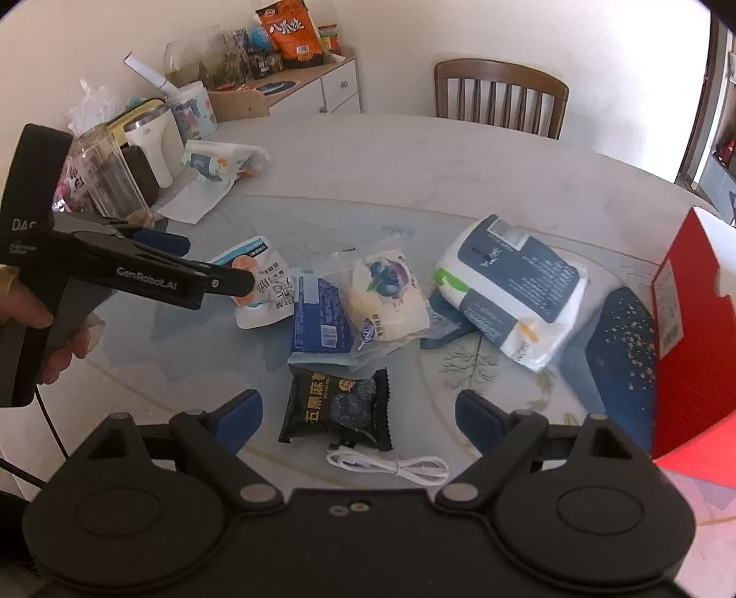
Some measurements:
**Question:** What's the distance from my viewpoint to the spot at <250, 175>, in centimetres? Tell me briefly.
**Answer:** The spot at <250, 175> appears at a camera distance of 46.7 centimetres.

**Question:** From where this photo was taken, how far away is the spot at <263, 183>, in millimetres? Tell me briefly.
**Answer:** From the viewpoint of this photo, the spot at <263, 183> is 446 millimetres away.

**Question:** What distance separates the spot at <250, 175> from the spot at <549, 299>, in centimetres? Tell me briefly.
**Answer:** The 3D distance between the spot at <250, 175> and the spot at <549, 299> comes to 43.8 centimetres.

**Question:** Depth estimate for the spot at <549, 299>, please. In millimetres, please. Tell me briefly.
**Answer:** Measured from the camera, the spot at <549, 299> is 220 millimetres away.

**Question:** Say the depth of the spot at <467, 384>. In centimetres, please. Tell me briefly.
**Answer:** The spot at <467, 384> is at a depth of 23.9 centimetres.

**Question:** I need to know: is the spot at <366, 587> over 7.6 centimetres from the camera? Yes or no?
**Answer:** no

